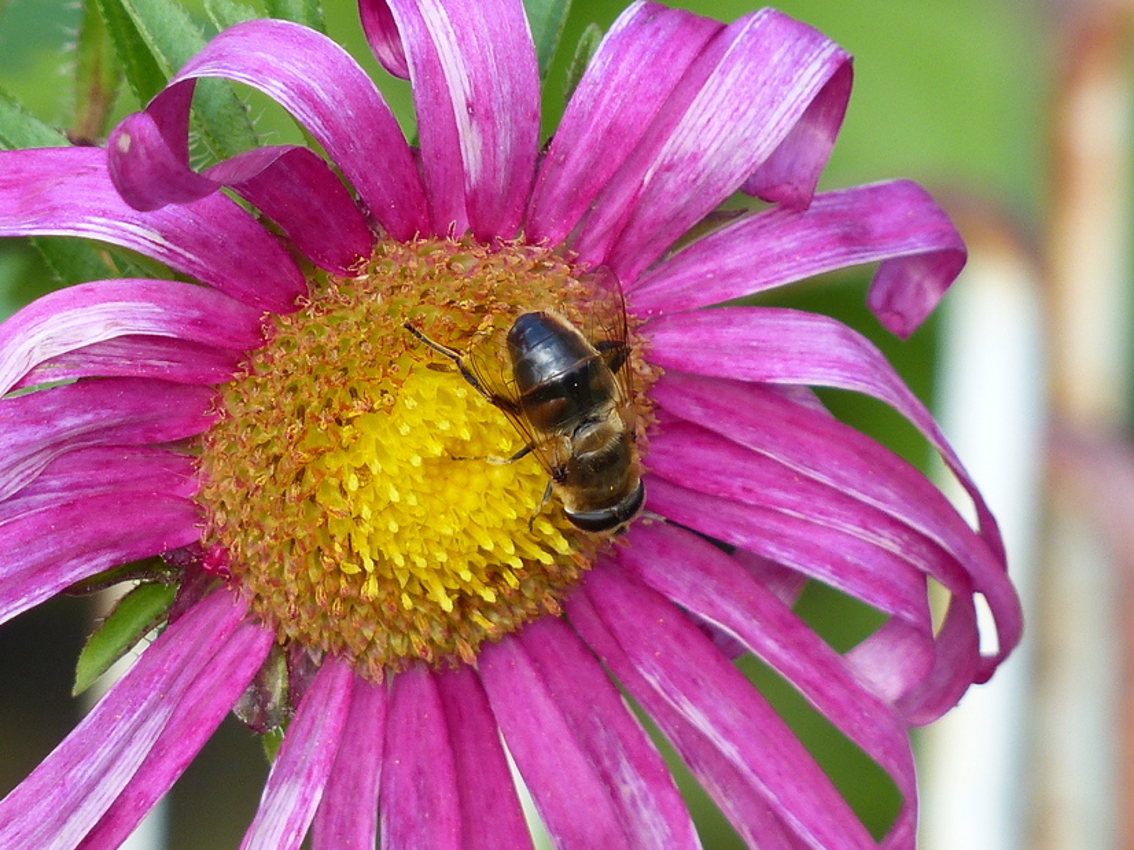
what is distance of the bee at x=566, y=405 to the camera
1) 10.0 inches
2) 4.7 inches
2
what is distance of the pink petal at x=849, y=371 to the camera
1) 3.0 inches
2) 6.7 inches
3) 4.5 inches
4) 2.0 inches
3
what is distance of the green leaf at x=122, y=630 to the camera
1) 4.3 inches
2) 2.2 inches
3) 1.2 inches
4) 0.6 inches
1
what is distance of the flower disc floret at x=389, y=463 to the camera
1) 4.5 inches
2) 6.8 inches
1
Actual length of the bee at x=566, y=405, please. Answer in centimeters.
1.4 centimeters
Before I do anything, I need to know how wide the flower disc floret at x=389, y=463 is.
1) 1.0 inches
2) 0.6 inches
1
